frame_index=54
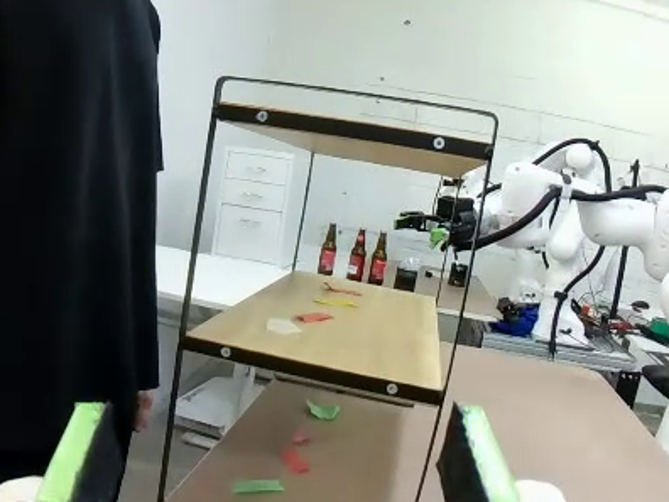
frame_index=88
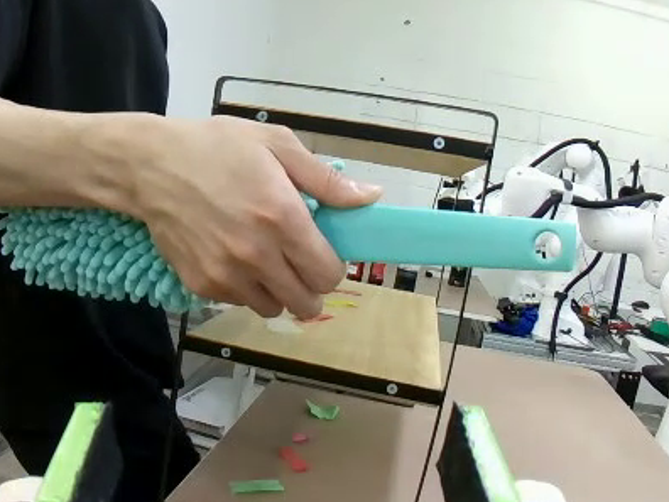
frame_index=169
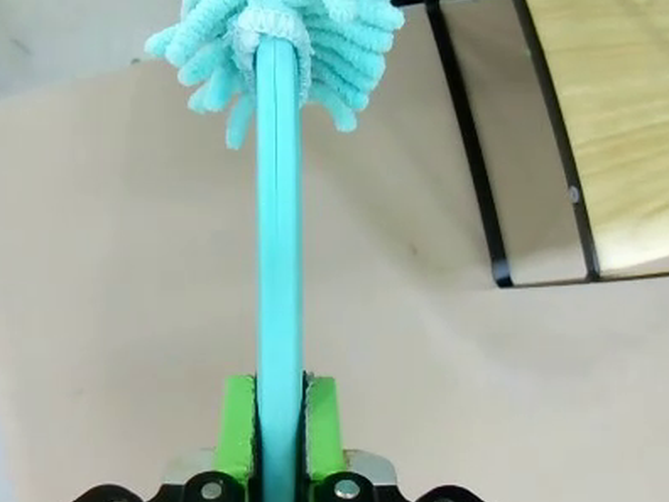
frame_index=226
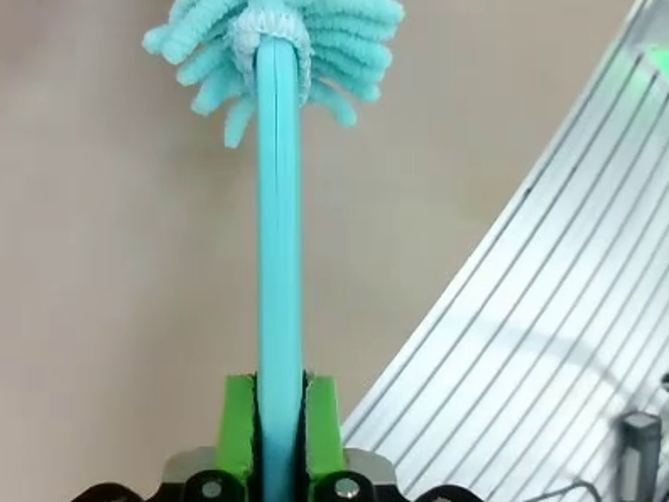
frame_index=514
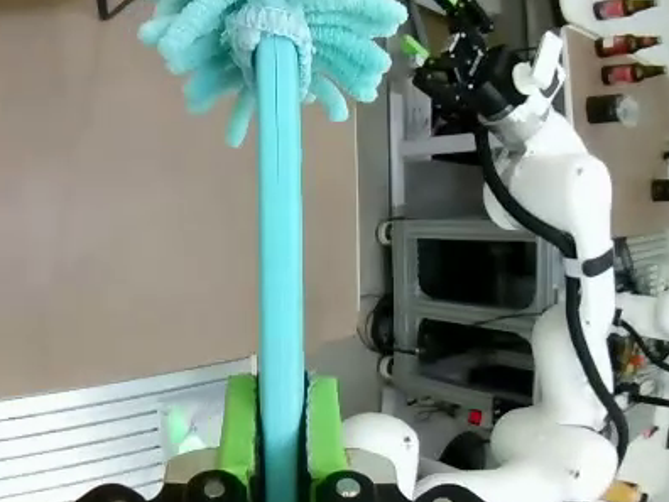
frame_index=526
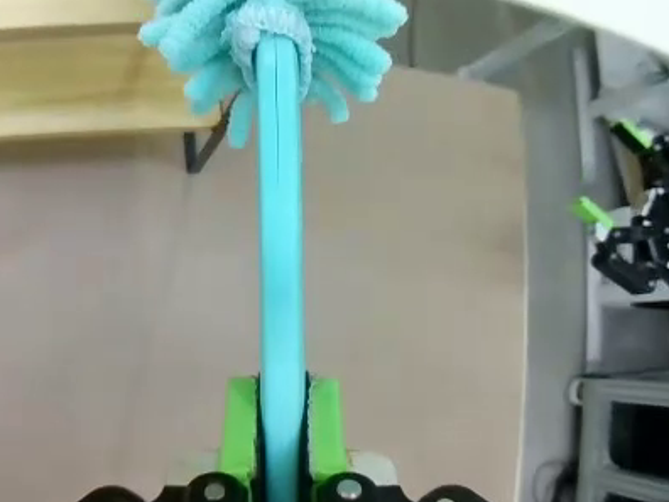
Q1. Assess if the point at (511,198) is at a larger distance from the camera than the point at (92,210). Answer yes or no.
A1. Yes.

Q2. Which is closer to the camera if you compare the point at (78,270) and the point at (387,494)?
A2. The point at (387,494).

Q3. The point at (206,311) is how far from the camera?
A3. Approximately 59.3 centimetres.

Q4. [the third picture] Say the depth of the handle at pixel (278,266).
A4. Approximately 13.4 centimetres.

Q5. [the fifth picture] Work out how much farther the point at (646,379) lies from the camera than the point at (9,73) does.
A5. Approximately 163.9 centimetres.

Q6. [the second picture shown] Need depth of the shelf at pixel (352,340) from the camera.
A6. Approximately 52.4 centimetres.

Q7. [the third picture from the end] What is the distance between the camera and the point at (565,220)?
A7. Approximately 60.9 centimetres.

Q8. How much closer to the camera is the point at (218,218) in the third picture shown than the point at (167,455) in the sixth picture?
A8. 15.7 centimetres.

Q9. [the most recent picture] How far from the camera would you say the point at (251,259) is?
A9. Approximately 61.5 centimetres.

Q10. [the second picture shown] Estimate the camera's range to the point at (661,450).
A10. Approximately 78.7 centimetres.

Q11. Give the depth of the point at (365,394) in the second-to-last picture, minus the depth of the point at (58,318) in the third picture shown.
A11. 190.5 centimetres.

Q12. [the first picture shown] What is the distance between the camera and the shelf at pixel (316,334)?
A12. Approximately 52.6 centimetres.

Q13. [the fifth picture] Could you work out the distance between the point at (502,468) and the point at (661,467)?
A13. Approximately 224.6 centimetres.

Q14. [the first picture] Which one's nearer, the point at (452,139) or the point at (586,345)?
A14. The point at (452,139).

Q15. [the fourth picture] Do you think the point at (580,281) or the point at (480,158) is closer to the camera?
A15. The point at (480,158).

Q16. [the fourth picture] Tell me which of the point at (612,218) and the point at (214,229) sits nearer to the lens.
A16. The point at (214,229).

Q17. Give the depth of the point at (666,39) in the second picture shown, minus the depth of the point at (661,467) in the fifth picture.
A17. 125.9 centimetres.

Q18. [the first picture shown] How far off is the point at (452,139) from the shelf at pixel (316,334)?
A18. Approximately 20.8 centimetres.

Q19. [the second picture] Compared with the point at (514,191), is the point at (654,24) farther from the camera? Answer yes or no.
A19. Yes.

